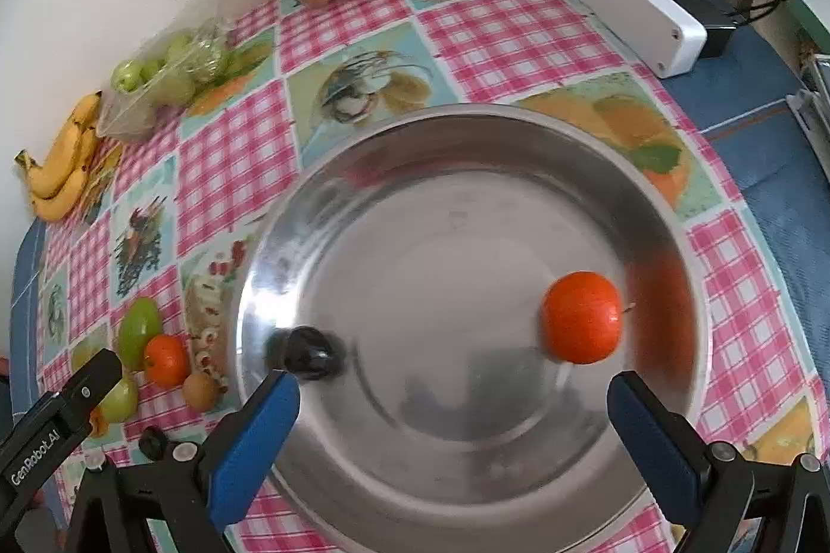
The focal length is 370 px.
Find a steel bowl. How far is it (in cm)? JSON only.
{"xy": [457, 455], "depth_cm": 16.4}
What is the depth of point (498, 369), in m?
0.173
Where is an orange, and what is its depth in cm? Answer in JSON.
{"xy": [583, 305], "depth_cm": 14.0}
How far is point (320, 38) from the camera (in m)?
0.261
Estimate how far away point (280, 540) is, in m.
0.159
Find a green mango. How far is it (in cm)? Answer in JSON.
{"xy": [140, 326], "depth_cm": 18.6}
